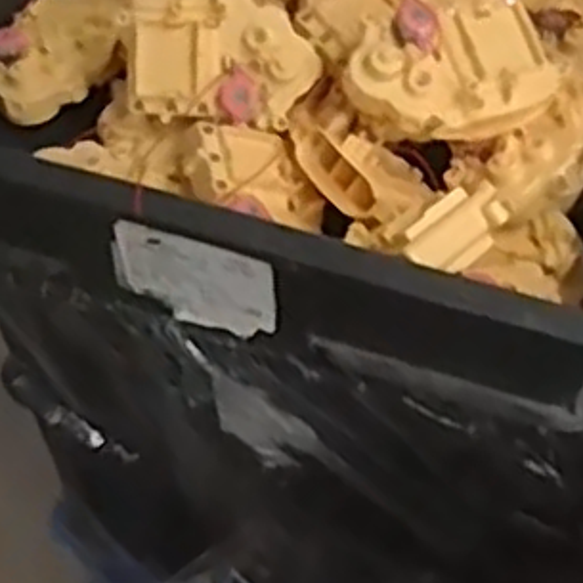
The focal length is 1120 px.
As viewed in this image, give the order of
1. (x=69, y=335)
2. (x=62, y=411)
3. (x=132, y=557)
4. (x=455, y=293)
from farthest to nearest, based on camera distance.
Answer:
(x=132, y=557) → (x=62, y=411) → (x=69, y=335) → (x=455, y=293)

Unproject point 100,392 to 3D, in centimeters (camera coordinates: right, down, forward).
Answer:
(-10.5, 5.5, 62.3)

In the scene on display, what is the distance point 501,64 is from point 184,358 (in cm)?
21.4

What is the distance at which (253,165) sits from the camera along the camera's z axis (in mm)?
553

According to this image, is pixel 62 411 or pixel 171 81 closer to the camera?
pixel 171 81

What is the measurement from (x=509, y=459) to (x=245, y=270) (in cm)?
15.7

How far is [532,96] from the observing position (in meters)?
0.53

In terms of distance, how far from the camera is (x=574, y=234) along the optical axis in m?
0.54

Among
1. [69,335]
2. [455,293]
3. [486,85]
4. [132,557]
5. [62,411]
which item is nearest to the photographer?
[455,293]

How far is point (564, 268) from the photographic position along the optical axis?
53.0cm

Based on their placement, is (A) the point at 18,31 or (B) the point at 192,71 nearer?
(B) the point at 192,71

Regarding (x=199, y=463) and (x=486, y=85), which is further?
(x=199, y=463)

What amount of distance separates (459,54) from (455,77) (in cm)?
1.2

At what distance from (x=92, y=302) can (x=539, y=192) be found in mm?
227

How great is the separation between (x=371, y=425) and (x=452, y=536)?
0.404 ft

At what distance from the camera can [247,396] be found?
2.007 ft

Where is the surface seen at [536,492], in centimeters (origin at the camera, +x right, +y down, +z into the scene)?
(12.1, 9.8, 56.2)

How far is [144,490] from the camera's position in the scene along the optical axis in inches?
33.96

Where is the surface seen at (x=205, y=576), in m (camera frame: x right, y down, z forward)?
(-0.062, 0.206, 0.840)

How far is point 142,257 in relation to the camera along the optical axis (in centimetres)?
53.1

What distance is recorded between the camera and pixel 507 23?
21.59 inches

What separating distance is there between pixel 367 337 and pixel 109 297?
0.13 meters

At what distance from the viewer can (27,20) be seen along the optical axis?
64.0cm
